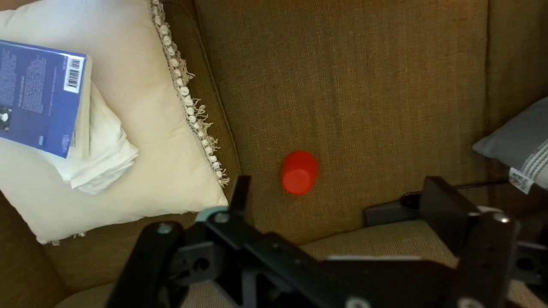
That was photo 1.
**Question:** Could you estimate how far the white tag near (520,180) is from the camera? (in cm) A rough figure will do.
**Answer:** 57 cm

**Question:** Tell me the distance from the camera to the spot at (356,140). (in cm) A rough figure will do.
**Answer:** 65 cm

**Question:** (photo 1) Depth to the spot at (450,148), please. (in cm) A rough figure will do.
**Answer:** 64 cm

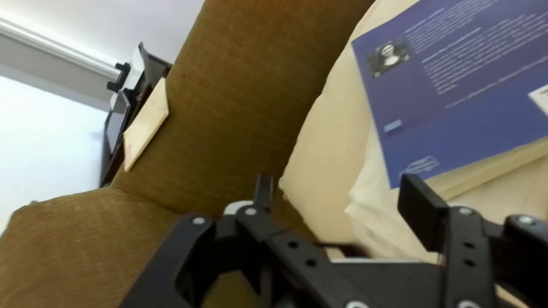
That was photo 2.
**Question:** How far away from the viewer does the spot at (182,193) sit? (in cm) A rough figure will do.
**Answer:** 70 cm

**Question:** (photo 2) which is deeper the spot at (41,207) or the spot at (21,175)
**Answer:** the spot at (21,175)

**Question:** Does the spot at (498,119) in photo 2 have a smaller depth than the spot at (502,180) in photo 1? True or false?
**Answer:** true

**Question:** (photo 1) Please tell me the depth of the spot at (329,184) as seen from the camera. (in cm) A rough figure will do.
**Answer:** 69 cm

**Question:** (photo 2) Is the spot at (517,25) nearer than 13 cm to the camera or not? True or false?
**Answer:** false

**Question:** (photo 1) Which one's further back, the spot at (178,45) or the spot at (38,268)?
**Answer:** the spot at (38,268)

